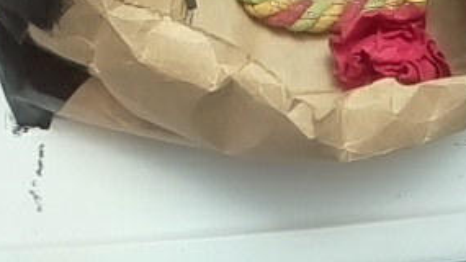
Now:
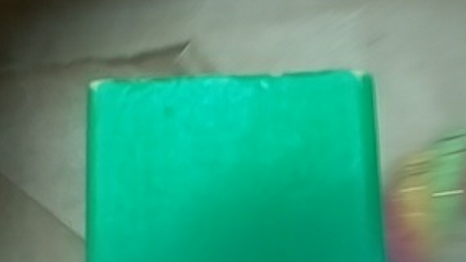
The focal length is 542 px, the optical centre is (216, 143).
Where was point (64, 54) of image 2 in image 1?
out of view
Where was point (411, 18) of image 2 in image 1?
out of view
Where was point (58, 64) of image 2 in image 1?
out of view
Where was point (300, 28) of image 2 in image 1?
out of view
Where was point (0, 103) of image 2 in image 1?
out of view
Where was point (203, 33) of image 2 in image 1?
out of view
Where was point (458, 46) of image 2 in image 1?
out of view
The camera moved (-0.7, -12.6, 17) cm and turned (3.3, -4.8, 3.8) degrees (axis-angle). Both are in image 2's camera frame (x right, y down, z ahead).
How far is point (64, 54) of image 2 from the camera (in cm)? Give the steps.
Match in image 1: out of view, so can't triangulate
Depth ≈ 14.3 cm
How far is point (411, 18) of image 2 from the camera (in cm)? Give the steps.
Match in image 1: out of view, so can't triangulate
Depth ≈ 13.3 cm
